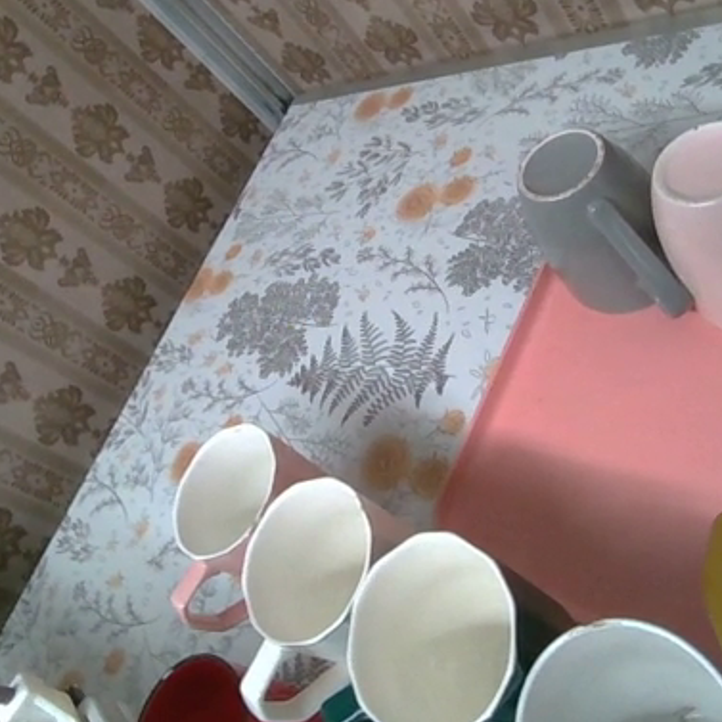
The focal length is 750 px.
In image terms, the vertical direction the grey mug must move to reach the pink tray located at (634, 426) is down.
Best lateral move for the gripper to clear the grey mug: left.
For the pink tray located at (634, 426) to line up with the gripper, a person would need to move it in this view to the left.
